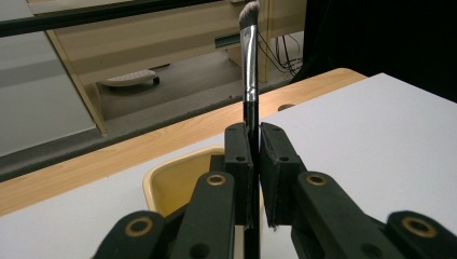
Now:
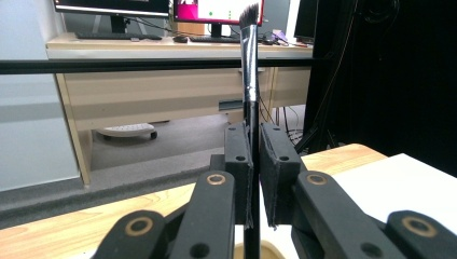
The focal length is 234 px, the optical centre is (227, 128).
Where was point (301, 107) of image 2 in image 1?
[300, 34]
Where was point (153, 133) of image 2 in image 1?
[155, 78]
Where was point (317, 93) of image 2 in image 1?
[316, 16]
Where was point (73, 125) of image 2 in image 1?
[77, 80]
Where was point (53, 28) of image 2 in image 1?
out of view
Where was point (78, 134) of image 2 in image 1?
[84, 88]
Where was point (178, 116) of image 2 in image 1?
[177, 58]
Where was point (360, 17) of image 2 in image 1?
out of view
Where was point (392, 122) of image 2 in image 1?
[395, 40]
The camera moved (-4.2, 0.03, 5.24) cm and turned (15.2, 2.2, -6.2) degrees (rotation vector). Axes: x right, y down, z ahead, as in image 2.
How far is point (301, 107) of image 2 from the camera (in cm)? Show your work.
Same point in image 1: (300, 34)
Lens distortion: small
With the camera's turn undone = (300, 34) rotated by (-15.2, -2.2, 6.2) degrees = (292, 108)
Disparity in x = 292 - 301 = -9 px, too small to triangulate
Estimated depth ~ 188.1 cm
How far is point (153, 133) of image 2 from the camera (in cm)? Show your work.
Same point in image 1: (155, 78)
Lens distortion: small
With the camera's turn undone = (155, 78) rotated by (-15.2, -2.2, 6.2) degrees = (149, 133)
Disparity in x = 149 - 153 = -4 px, too small to triangulate
Estimated depth ~ 185.3 cm
